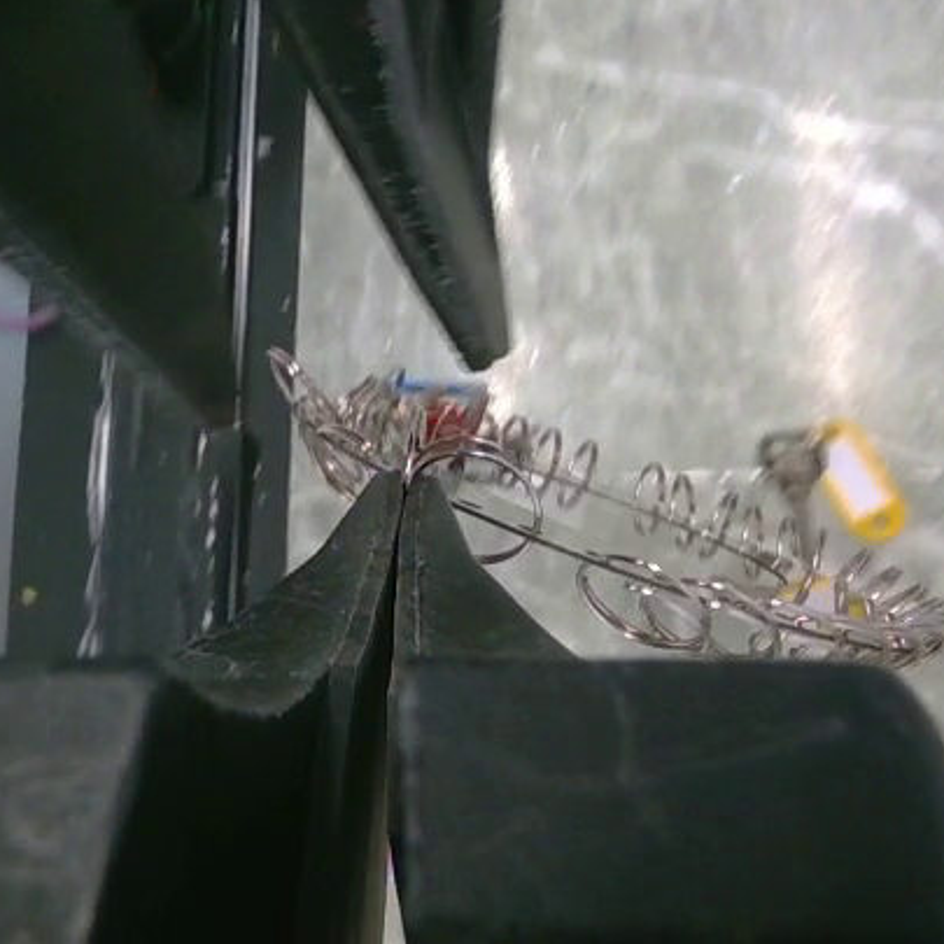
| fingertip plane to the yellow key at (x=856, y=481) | 0.119 metres |
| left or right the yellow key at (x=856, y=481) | right |
